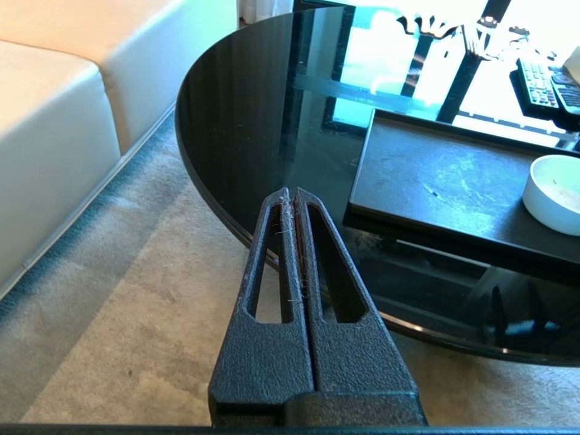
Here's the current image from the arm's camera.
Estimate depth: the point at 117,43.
86.5 cm

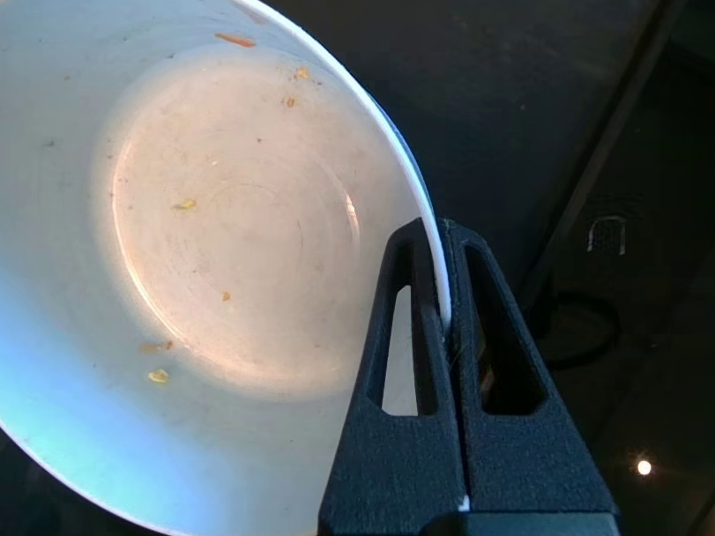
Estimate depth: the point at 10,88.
13.7 cm

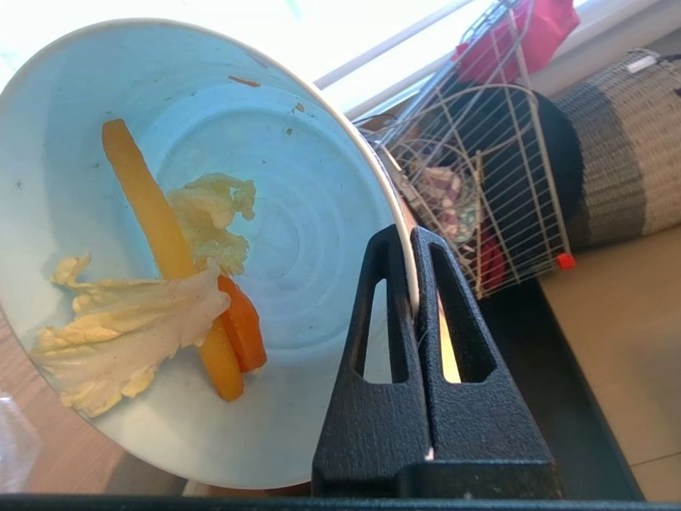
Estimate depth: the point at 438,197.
101.5 cm

